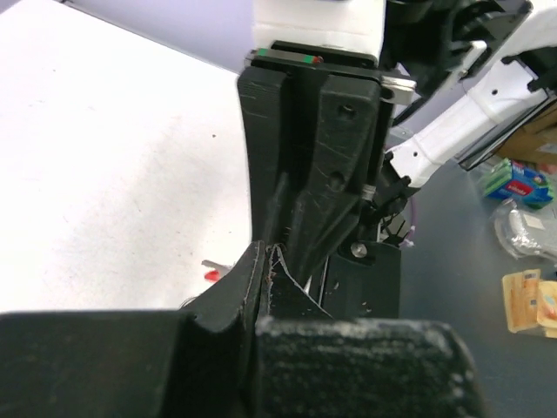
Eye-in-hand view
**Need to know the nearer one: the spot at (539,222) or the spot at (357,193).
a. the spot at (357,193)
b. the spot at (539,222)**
a. the spot at (357,193)

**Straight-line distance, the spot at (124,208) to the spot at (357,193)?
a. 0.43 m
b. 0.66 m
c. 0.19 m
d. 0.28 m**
a. 0.43 m

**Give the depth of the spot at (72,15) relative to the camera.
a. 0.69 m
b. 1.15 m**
a. 0.69 m

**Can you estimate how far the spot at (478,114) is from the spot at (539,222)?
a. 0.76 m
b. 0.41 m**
b. 0.41 m

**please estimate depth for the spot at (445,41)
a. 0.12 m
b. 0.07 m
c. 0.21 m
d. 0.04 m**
c. 0.21 m

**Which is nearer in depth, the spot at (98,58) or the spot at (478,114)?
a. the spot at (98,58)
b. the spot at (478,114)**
b. the spot at (478,114)

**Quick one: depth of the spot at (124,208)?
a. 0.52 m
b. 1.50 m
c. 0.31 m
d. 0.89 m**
a. 0.52 m

